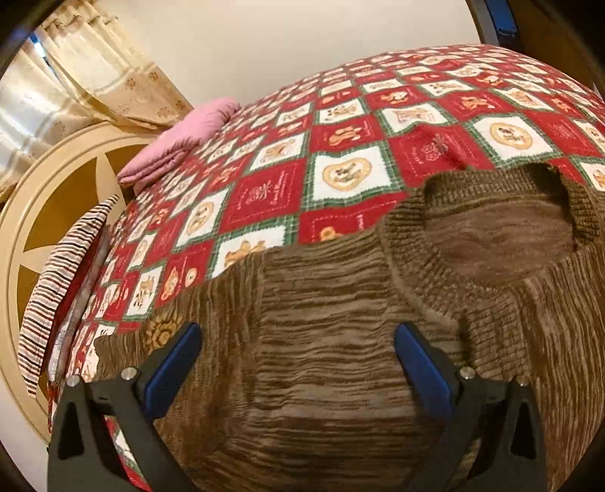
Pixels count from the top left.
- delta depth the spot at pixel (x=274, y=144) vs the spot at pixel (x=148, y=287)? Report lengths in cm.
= 5.8
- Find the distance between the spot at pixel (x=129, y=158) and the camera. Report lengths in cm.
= 86.9
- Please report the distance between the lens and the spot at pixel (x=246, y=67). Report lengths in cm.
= 119.0
